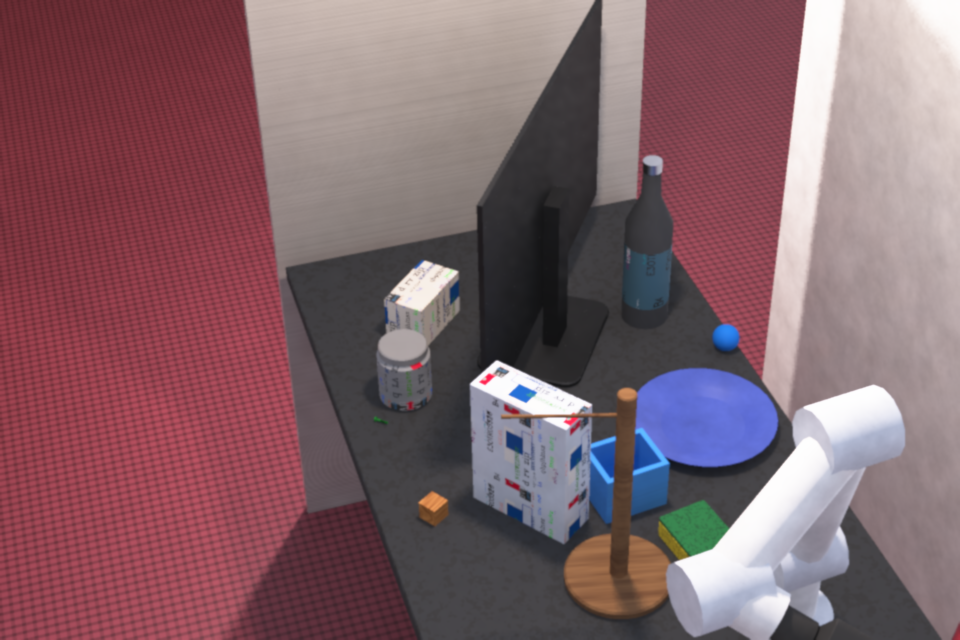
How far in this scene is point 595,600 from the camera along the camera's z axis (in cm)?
214.0

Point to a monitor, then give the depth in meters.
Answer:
(540,226), 2.414 meters

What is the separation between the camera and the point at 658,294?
257.1 centimetres

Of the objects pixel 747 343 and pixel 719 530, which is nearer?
pixel 719 530

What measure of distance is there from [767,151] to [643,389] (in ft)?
6.061

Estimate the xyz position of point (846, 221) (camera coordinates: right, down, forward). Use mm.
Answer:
(640, -172, 2798)

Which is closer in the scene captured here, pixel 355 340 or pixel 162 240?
pixel 355 340

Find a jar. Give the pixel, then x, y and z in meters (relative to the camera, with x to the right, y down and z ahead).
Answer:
[404, 370], at (-0.114, 0.076, 2.409)

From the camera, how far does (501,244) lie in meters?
2.212

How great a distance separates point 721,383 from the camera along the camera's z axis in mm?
2480

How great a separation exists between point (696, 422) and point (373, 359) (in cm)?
52.5

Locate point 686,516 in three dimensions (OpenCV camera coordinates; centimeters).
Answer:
(28.7, 27.4, 223.0)

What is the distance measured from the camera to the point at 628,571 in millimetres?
2180

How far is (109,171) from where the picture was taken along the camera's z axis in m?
4.146

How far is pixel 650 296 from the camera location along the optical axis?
2568mm

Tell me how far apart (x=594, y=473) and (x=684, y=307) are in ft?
1.617

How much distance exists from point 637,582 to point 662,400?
1.252 ft

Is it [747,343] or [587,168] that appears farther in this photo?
[747,343]

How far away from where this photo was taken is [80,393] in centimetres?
346.1
